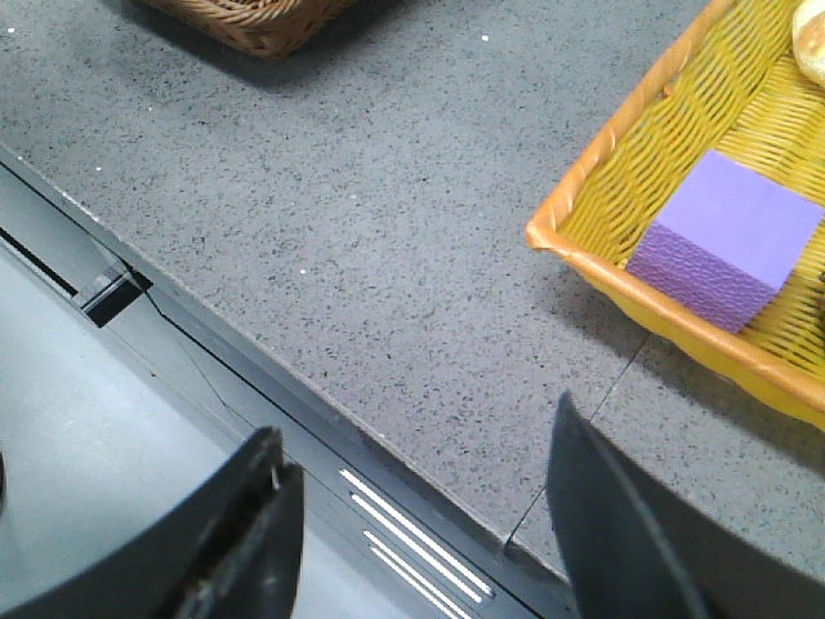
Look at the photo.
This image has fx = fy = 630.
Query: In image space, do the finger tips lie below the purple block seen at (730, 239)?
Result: yes
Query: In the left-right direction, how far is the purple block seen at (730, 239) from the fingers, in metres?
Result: right by 0.139 m
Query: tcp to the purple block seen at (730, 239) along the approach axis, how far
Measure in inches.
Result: 7.0 in
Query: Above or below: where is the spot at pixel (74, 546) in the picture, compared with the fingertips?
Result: below
